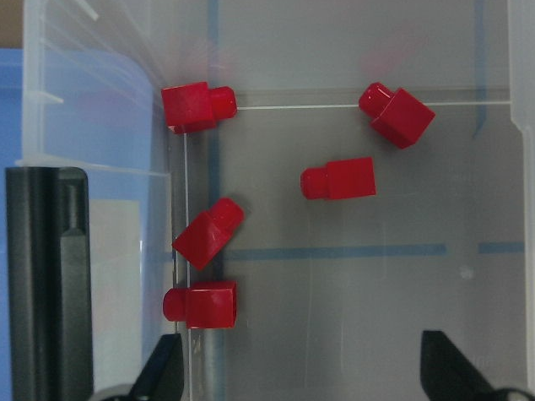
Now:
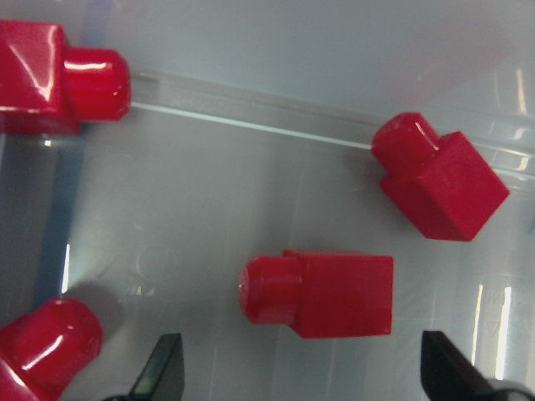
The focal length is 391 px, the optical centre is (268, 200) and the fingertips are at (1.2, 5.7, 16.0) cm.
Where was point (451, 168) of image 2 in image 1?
[399, 107]
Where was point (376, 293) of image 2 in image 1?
[365, 175]
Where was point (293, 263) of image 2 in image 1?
[322, 169]
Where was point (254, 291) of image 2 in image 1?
[306, 184]
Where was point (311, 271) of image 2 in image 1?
[330, 169]
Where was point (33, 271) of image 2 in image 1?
[207, 190]
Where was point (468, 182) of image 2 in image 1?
[409, 113]
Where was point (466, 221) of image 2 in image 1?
[410, 134]
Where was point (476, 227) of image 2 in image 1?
[416, 136]
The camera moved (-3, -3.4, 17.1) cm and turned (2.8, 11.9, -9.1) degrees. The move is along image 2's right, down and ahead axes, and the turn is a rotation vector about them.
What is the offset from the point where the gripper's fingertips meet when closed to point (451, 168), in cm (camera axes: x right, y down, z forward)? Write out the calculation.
In image 1: (399, 107)
Lens distortion: small
Without the rotation = (399, 107) rotated by (-2.8, -11.9, 9.1) degrees = (324, 145)
Shift in x = 324 − 451 = -127 px
Pixels from centre = 324 − 268 = 56 px
Depth = (focal length × move right − pixels from centre × move ahead) ÷ shift = (391 × (-3) − 56 × 17.1) ÷ (-127) = (-1173 − 957.6) ÷ (-127) = -2130.6 ÷ (-127) = 16.8 cm
Right of the camera = (x − centre x) × depth ÷ focal length = (451 − 268) × 16.8 ÷ 391 = 7.9 cm
Down from the camera = (y − centre y) × depth ÷ focal length = (168 − 200) × 16.8 ÷ 391 = -1.4 cm
Offset = (right, down, depth) − fingertips = (7.9, -1.4, 16.8) − (1.2, 5.7, 16.0) = (6.7, -7.1, 0.8) cm
Between the fingers? no
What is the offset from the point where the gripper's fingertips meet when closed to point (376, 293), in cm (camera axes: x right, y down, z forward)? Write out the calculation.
In image 1: (365, 175)
Lens distortion: small
Without the rotation = (365, 175) rotated by (-2.8, -11.9, 9.1) degrees = (283, 203)
Shift in x = 283 − 376 = -93 px
Pixels from centre = 283 − 268 = 15 px
Depth = (focal length × move right − pixels from centre × move ahead) ÷ shift = (391 × (-3) − 15 × 17.1) ÷ (-93) = (-1173 − 256.5) ÷ (-93) = -1429.5 ÷ (-93) = 15.4 cm
Right of the camera = (x − centre x) × depth ÷ focal length = (376 − 268) × 15.4 ÷ 391 = 4.3 cm
Down from the camera = (y − centre y) × depth ÷ focal length = (293 − 200) × 15.4 ÷ 391 = 3.7 cm
Offset = (right, down, depth) − fingertips = (4.3, 3.7, 15.4) − (1.2, 5.7, 16.0) = (3.1, -2.0, -0.6) cm
Between the fingers? no
